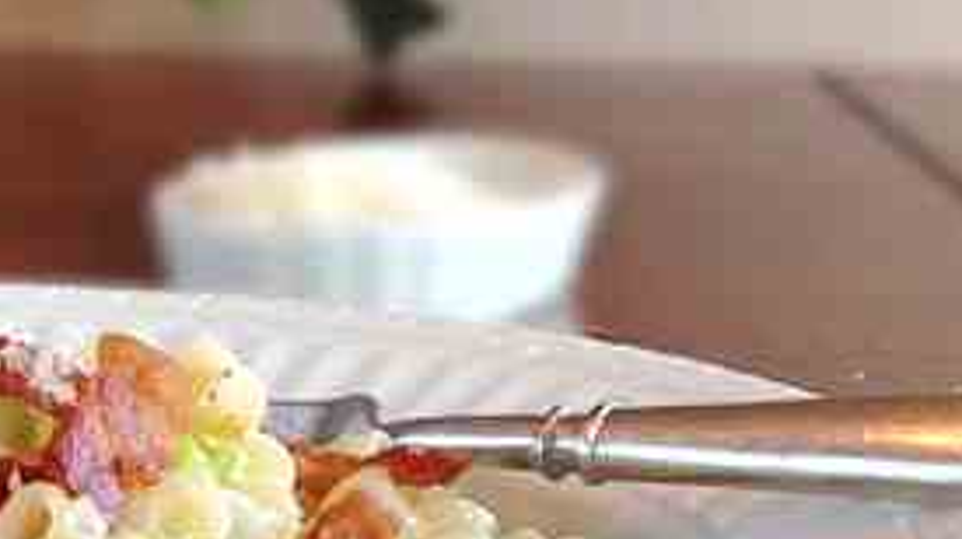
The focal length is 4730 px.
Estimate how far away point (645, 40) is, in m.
1.29
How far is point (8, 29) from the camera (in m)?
1.30
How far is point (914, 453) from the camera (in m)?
0.64
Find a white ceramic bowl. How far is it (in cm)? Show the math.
Position in the image: (386, 222)
Edges: (152, 222), (596, 222)
Size in pixels = 596 − 152 = 444 px
True size ≈ 9.2 cm
Depth = focal length × true size / size in pixels = 4730 × 9.2 / 444 = 98.0 cm
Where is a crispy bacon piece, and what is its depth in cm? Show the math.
Position in the image: (120, 425)
Edges: (82, 495), (162, 351)
Size in pixels = √((162 − 82)² + (495 − 351)²) = 165 px
True size ≈ 2.2 cm
Depth = focal length × true size / size in pixels = 4730 × 2.2 / 165 = 63.1 cm
